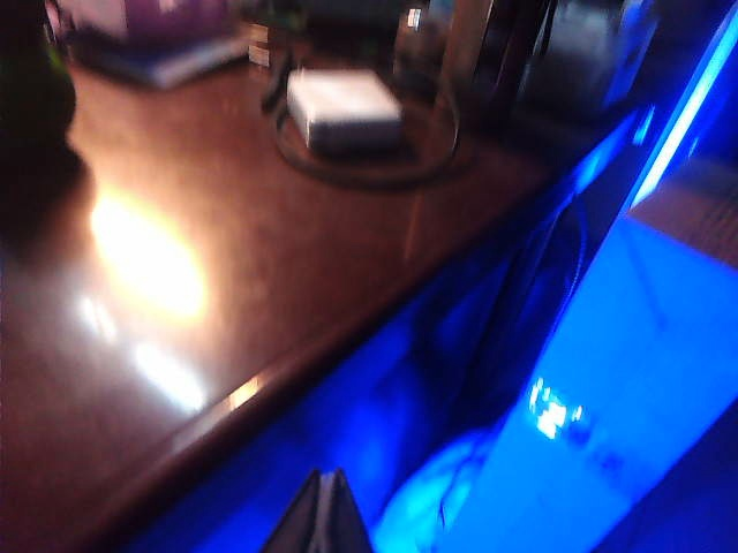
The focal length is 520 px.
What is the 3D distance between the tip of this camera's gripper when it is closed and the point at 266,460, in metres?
0.155

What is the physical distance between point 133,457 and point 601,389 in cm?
32.1

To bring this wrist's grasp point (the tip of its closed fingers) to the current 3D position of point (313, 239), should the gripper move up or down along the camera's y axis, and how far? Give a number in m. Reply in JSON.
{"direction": "up", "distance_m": 0.059}

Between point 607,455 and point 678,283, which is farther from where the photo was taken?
point 607,455

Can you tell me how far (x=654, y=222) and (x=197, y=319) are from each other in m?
0.281

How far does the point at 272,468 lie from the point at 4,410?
0.367 feet

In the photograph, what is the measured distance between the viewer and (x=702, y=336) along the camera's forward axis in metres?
0.328

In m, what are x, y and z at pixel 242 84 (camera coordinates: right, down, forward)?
(-0.126, -0.180, 0.498)

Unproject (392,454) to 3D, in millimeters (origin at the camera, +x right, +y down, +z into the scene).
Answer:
(26, 273, 798)

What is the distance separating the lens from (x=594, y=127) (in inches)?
21.08

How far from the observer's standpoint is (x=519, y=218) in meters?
0.397

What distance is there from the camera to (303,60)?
0.575m

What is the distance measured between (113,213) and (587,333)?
324 mm

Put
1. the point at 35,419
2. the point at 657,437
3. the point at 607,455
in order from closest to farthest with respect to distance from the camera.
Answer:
the point at 35,419, the point at 657,437, the point at 607,455

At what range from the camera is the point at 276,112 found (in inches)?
18.02

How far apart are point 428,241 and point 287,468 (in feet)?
0.530

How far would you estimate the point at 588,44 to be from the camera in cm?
50.0

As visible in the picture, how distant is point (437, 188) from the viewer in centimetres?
39.4

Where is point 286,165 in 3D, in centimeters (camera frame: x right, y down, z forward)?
(-6.6, -8.2, 39.1)

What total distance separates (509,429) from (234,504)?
296mm

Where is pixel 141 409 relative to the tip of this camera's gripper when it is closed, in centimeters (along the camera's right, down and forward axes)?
(-8.5, 1.7, 11.6)

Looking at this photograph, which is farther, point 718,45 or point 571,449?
point 718,45

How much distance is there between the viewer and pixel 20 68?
0.306 m

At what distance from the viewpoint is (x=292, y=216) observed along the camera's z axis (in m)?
0.339

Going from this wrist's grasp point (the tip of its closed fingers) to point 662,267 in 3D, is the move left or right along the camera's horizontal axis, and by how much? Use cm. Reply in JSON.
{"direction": "right", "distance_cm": 18.7}

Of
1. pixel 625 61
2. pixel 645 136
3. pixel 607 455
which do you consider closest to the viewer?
pixel 607 455
